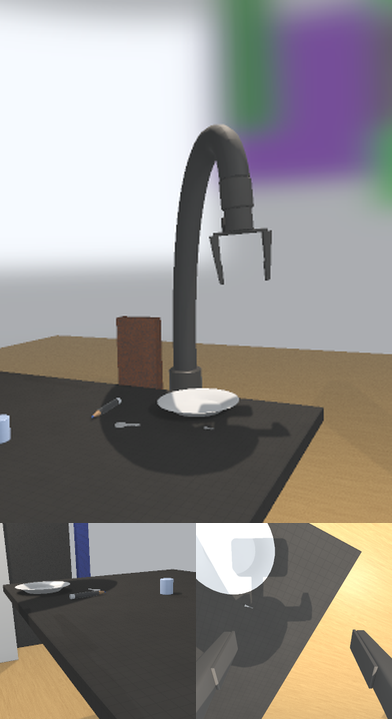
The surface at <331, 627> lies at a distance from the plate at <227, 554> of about 107 centimeters.
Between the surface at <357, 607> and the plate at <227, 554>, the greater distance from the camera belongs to the surface at <357, 607>.
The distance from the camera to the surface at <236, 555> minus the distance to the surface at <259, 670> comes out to -15 centimeters.
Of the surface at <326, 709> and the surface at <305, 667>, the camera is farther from the surface at <326, 709>.
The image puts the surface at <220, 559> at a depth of 35 centimeters.
